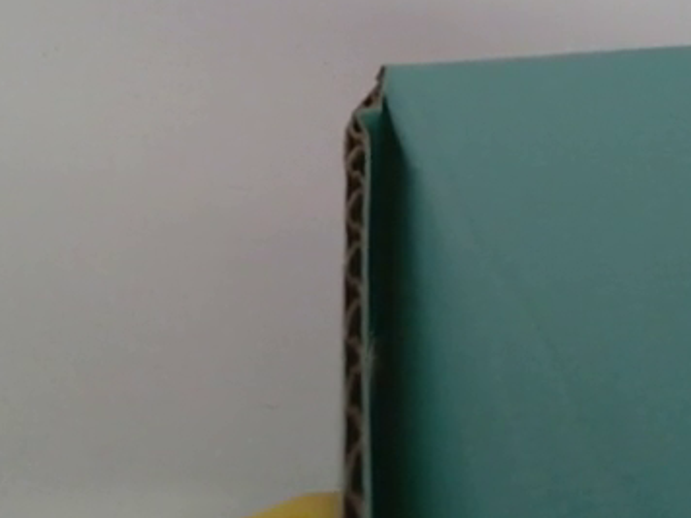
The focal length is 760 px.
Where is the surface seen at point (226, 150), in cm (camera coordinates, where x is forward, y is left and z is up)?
(24.0, 3.7, 3.4)

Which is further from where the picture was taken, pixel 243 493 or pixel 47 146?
pixel 47 146

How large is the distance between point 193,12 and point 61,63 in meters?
0.047

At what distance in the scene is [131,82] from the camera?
0.794 ft

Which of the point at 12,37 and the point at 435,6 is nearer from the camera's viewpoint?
the point at 12,37

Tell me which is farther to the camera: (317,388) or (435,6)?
(435,6)

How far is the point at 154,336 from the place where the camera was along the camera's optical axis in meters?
0.213

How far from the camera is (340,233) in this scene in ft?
0.779

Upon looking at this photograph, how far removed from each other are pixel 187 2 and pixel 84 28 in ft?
0.116

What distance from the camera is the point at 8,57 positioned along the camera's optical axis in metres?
0.236

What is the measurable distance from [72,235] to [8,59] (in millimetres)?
64

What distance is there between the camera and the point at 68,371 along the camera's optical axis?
205 millimetres

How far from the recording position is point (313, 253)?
0.763 ft

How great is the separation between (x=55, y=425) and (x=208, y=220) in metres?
0.072

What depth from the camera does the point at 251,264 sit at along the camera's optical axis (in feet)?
0.745

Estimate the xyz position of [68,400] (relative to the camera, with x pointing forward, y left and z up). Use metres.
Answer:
(0.202, 0.073, -0.037)

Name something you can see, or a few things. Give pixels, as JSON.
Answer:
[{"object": "paper box", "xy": [657, 346]}]

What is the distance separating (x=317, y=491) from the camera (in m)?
0.206
